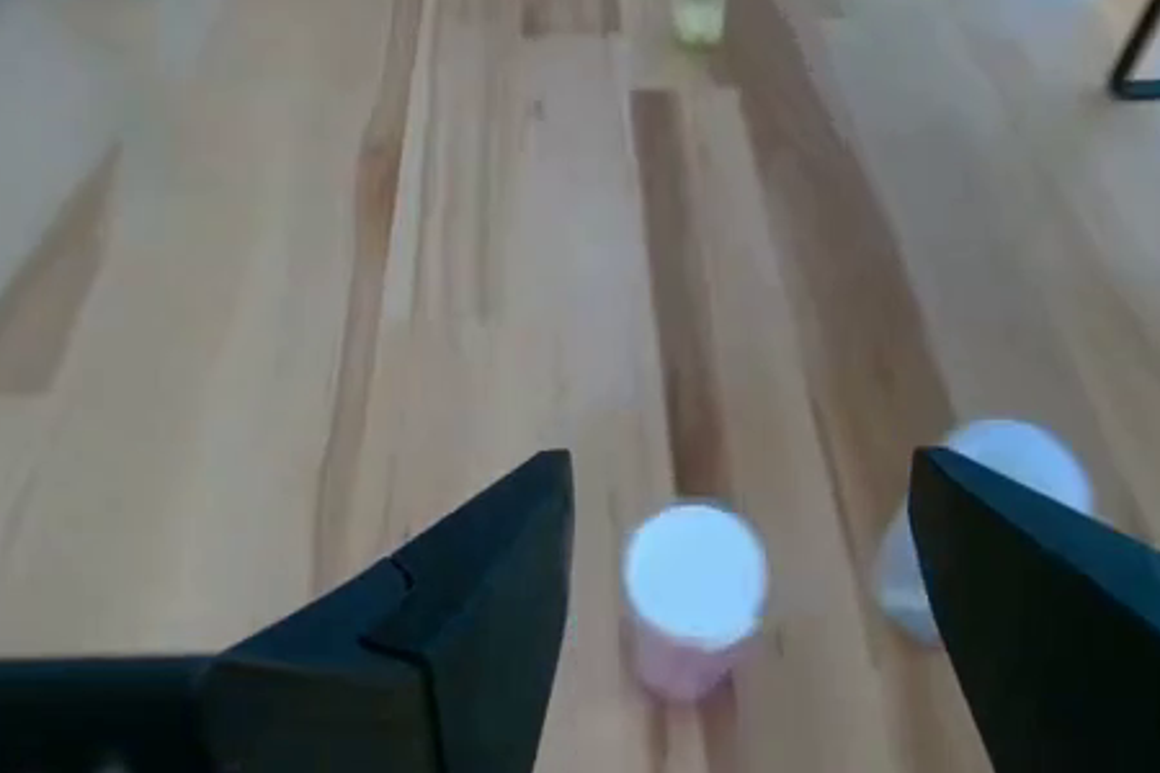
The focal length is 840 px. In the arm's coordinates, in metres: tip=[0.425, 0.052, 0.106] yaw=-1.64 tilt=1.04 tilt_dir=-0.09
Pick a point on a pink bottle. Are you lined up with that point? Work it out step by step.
Pink bottle: at (694, 591)
Where the gripper would land if lowered straight down: (727, 630)
Offset right in the image ≈ -0.006 m
Offset up in the image ≈ 0.007 m
Image right, in the arm's axes = (cos(yaw), sin(yaw)) = (cos(-1.64), sin(-1.64)) = (-0.069, -0.998)
Image up, in the arm's axes = (-sin(yaw), cos(yaw)) = (0.998, -0.069)
Move = offset right · image right + offset up · image up = -0.006 · (-0.069, -0.998) + 0.007 · (0.998, -0.069) = (0.007, 0.006) m
Goal = tip + move = (0.425, 0.052) + (0.007, 0.006) = (0.432, 0.058) m
Length of the move = √(0.007² + 0.006²) = 0.009 m
Lined up (within 0.02 m)? 0.009 < 0.02, so yes
